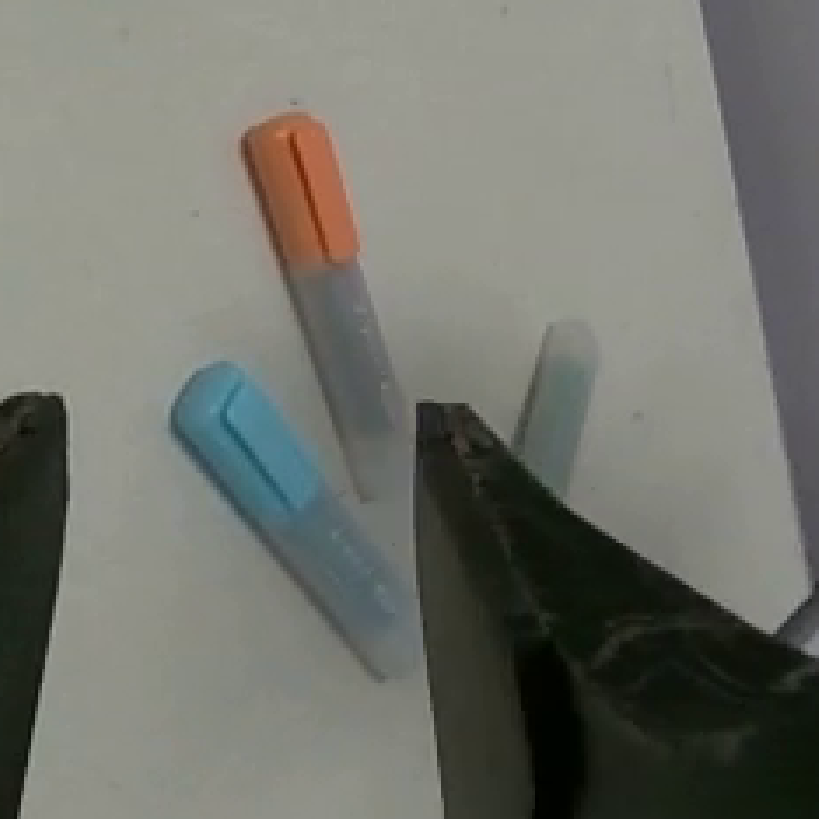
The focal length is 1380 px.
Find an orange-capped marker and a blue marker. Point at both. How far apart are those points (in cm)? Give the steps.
Orange-capped marker: at (292, 148), depth ≈ 39.4 cm
Blue marker: at (229, 421), depth ≈ 36.0 cm
Difference across the image ≈ 7.6 cm
Depth difference = 39.4 − 36.0 = 3.4 cm
Straight-line distance = √(difference across the image² + depth difference²) = √(7.6² + 3.4²) = 8.3 cm
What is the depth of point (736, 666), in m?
0.077
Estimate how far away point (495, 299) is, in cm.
49.2
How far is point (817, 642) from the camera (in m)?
0.671
